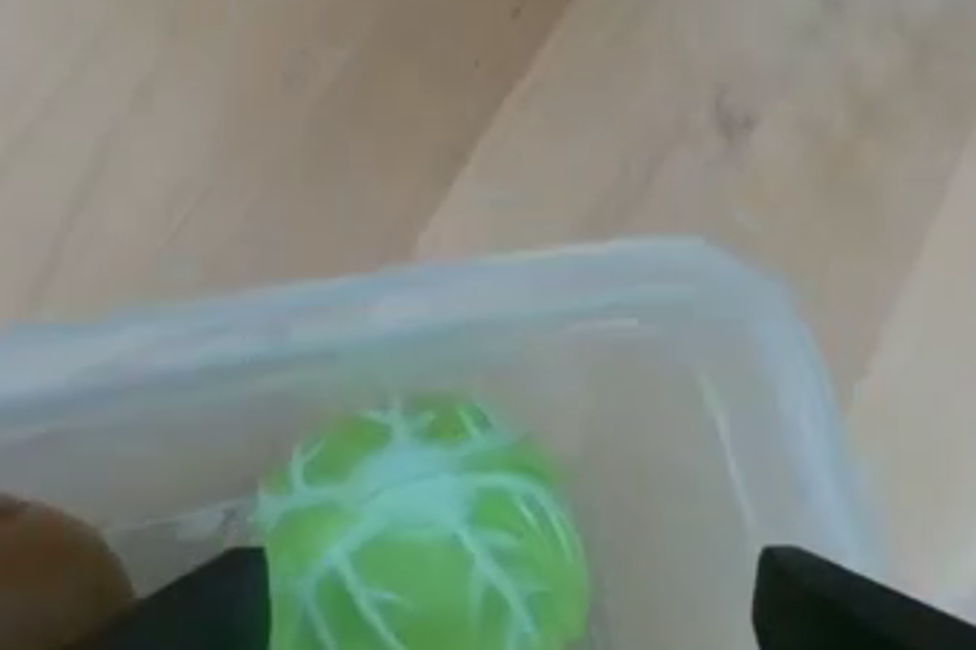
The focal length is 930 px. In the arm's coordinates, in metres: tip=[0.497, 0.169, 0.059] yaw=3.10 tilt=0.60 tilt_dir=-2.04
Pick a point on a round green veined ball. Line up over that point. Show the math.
Round green veined ball: pixel (425, 568)
Going straight down, the gripper lands at: (488, 599)
Offset right in the image ≈ -0.008 m
Offset up in the image ≈ 0.004 m
Image right, in the arm's axes = (cos(yaw), sin(yaw)) = (cos(3.10), sin(3.10)) = (-0.999, 0.042)
Image up, in the arm's axes = (-sin(yaw), cos(yaw)) = (-0.042, -0.999)
Move = offset right * image right + offset up * image up = -0.008 * (-0.999, 0.042) + 0.004 * (-0.042, -0.999) = (0.008, -0.004) m
Target = tip + move = (0.497, 0.169) + (0.008, -0.004) = (0.505, 0.165) m
Distance to move = sqrt(0.008^2 + (-0.004)^2) = 0.009 m
Lined up before moving (within 0.02 m)? 0.009 < 0.02, so yes
